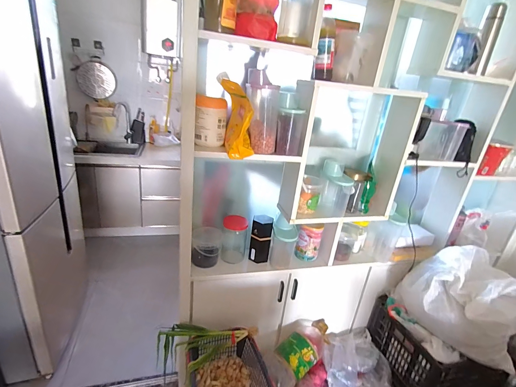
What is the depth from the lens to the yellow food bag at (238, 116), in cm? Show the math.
Edge pixels: (225, 72), (235, 159)
True span parallel to the image plane ≈ 27.2 cm
Apparent span = sqrt((235 - 225)^2 + (159 - 72)^2) = 88 px
Focal length ≈ 290 px
Distance = focal length * true span / apparent span = 290 * 27.2 / 88 = 89.6 cm
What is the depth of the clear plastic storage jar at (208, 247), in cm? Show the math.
Edge pixels: (206, 226), (206, 268)
True span parallel to the image plane ≈ 16.4 cm
Apparent span = 268 - 226 = 42 px
Distance = focal length * true span / apparent span = 290 * 16.4 / 42 = 113.2 cm
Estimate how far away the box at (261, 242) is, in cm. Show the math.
Edge pixels: (263, 214), (257, 263)
True span parallel to the image plane ≈ 19.8 cm
Apparent span = sqrt((263 - 257)^2 + (263 - 214)^2) = 49 px
Distance = focal length * true span / apparent span = 290 * 19.8 / 49 = 117.2 cm
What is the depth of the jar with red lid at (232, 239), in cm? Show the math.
Edge pixels: (236, 215), (232, 263)
True span parallel to the image plane ≈ 19.7 cm
Apparent span = sqrt((236 - 232)^2 + (263 - 215)^2) = 48 px
Distance = focal length * true span / apparent span = 290 * 19.7 / 48 = 119.0 cm
